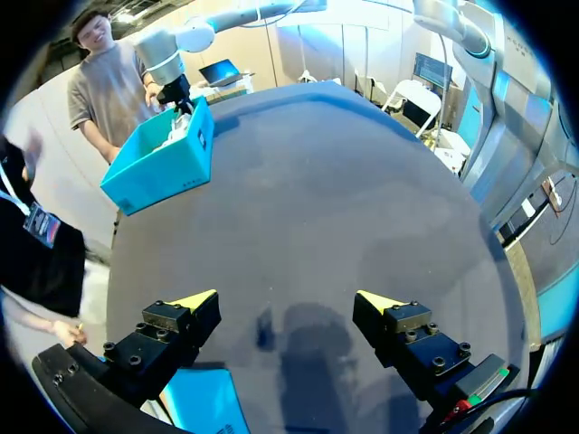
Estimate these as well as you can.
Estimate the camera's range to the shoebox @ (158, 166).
35.5 cm
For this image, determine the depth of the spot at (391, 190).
36.6 cm
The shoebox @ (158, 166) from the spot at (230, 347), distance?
39.8 cm
